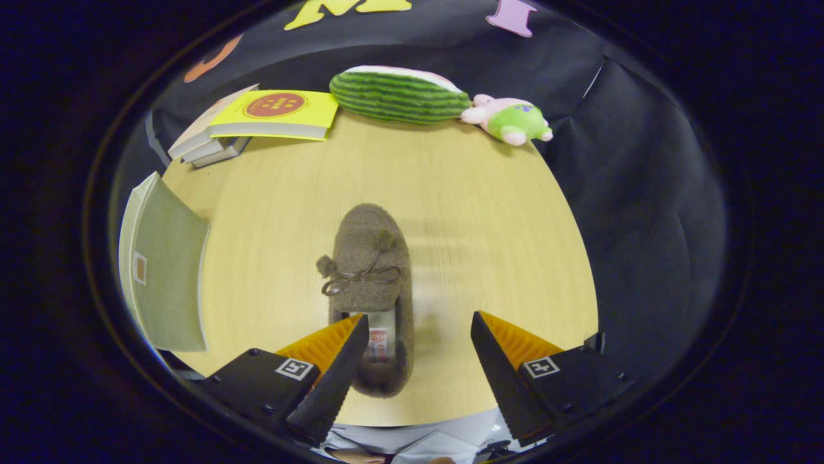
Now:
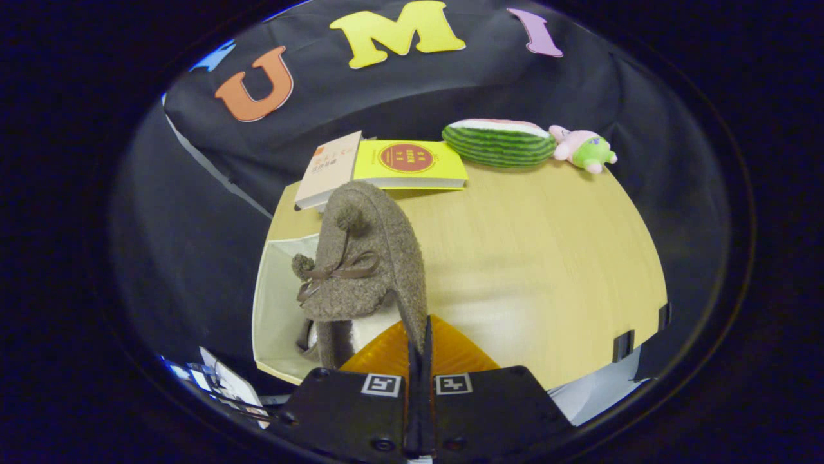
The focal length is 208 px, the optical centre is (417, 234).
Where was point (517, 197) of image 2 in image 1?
[385, 155]
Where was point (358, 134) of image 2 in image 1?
[254, 86]
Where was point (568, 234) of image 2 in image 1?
[444, 212]
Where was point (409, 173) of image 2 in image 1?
[263, 118]
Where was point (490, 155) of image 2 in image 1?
[367, 102]
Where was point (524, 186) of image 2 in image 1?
[404, 145]
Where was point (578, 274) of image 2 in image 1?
[444, 273]
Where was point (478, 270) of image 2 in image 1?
[286, 241]
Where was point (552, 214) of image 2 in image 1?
[428, 181]
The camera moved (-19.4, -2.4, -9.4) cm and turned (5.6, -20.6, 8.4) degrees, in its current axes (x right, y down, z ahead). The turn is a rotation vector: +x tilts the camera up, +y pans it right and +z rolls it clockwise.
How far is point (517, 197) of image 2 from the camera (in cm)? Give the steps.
Same point in image 1: (385, 155)
Lens distortion: too large to triangulate
Depth ~ 46.0 cm
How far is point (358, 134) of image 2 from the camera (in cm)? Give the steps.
Same point in image 1: (254, 86)
Lens distortion: too large to triangulate
Depth ~ 55.8 cm
